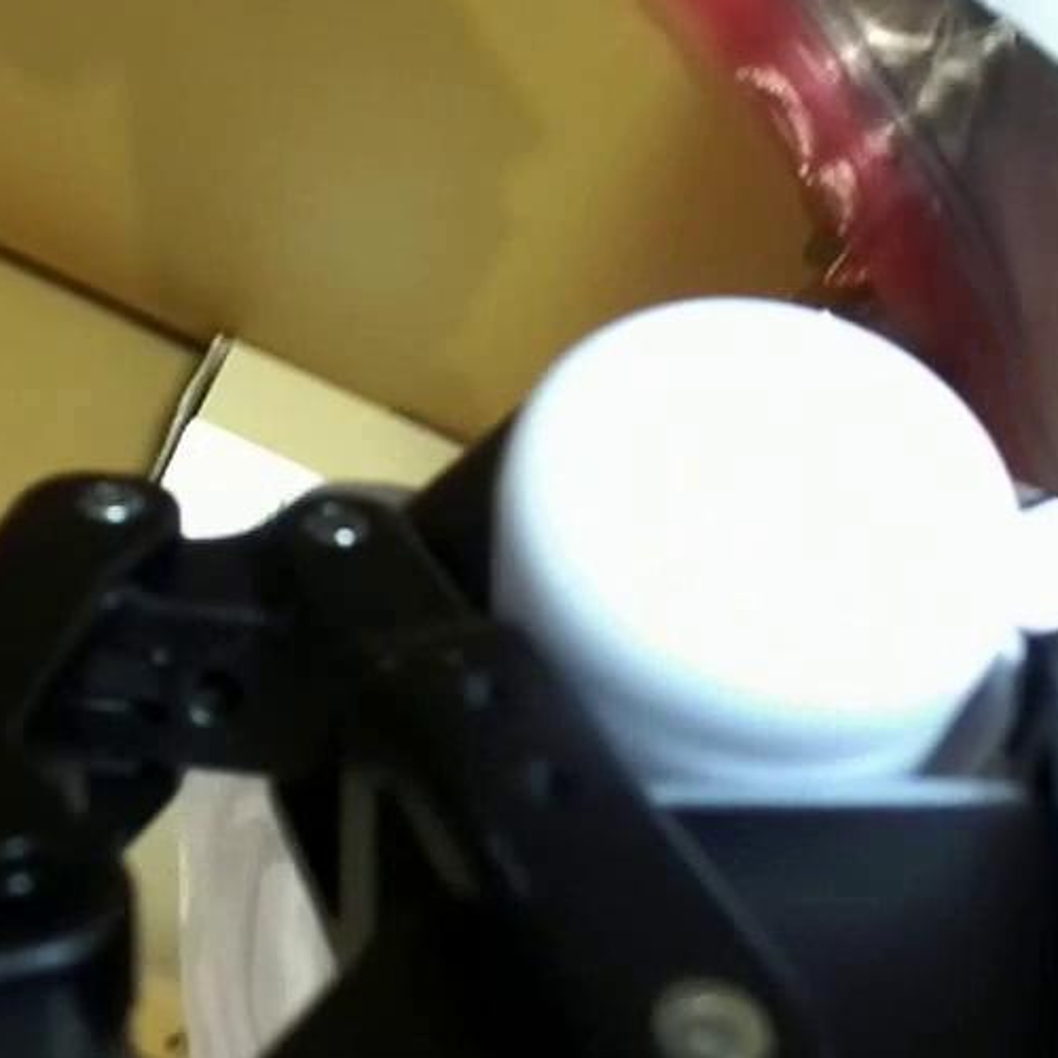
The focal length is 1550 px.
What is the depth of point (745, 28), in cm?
39.0
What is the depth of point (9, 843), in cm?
9.1
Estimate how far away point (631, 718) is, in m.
0.095
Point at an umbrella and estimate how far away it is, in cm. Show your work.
Pixel: (764, 538)
Edges: (571, 352), (947, 734)
Apparent size = √((947 − 571)² + (734 − 352)²) = 536 px
Actual size ≈ 3.8 cm
Depth = focal length × actual size / apparent size = 1550 × 3.8 / 536 = 11.0 cm
